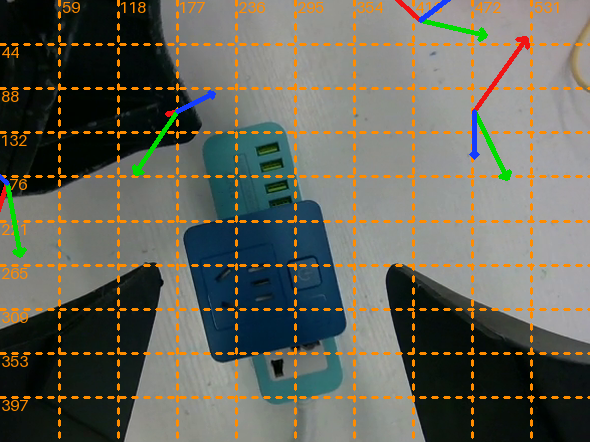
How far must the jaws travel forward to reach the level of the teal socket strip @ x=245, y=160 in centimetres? about 8.7 cm
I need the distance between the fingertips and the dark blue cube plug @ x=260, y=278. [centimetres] about 1.4 cm
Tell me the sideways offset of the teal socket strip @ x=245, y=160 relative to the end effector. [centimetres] 1.6 cm left
